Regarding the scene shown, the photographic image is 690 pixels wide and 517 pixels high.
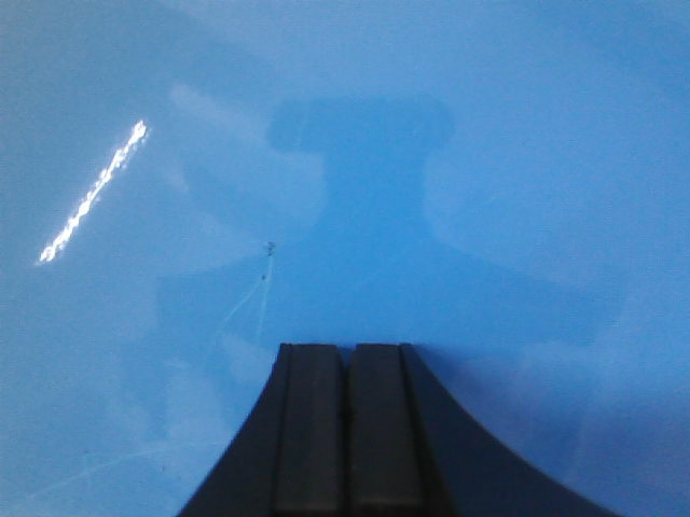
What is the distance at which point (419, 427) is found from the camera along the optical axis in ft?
0.264

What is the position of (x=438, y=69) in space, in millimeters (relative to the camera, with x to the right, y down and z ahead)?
(20, -36, 111)

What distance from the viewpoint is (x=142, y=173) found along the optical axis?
11.9 centimetres

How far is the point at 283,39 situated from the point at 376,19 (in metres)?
0.020

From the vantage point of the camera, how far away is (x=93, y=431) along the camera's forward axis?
12.7cm

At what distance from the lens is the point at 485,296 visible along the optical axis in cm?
11.4

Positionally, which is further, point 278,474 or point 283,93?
point 283,93

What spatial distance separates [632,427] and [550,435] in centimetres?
1.7

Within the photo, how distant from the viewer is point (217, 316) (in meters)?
0.121

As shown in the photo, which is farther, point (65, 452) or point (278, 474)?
point (65, 452)

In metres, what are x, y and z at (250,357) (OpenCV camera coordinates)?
(-0.021, 0.026, 0.121)

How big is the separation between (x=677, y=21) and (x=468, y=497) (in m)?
0.101

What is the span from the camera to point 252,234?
11.8 cm

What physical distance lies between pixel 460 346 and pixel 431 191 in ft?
0.113

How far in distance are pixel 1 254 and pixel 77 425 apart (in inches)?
2.38

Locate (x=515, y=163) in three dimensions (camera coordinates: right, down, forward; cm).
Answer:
(3.6, -1.6, 11.2)

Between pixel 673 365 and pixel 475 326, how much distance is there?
0.134ft

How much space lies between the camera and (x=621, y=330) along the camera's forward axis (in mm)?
112

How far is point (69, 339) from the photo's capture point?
0.126m

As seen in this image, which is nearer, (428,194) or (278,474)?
(278,474)

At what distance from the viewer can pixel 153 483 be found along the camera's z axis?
12.5cm
